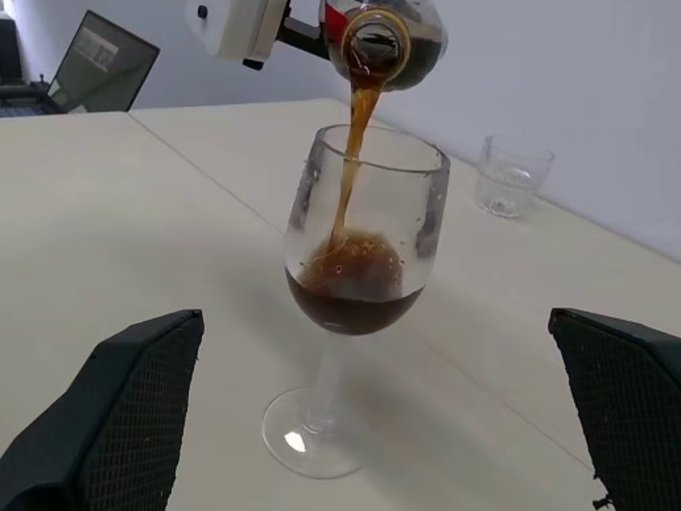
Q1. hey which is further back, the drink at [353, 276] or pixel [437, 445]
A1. Pixel [437, 445] lies farther out.

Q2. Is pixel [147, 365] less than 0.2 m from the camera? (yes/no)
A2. yes

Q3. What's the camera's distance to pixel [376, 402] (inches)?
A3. Roughly 13.2 in from the viewpoint.

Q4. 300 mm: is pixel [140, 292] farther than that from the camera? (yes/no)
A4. yes

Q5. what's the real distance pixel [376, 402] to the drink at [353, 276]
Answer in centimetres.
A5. approx 14.0 cm

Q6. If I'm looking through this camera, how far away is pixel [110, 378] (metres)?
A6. Roughly 0.068 m from the viewpoint.

